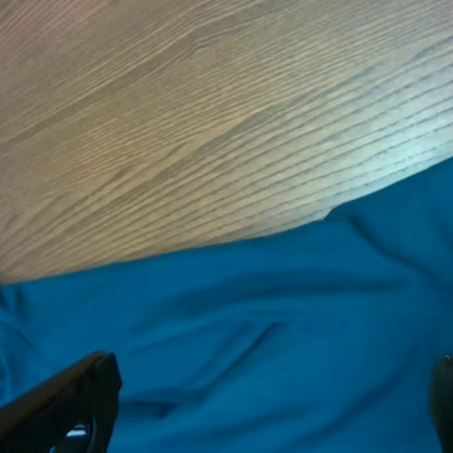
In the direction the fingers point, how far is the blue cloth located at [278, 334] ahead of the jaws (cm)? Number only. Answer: 21.4
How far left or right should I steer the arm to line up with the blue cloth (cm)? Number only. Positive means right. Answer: 0.3
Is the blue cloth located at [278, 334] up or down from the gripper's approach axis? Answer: down
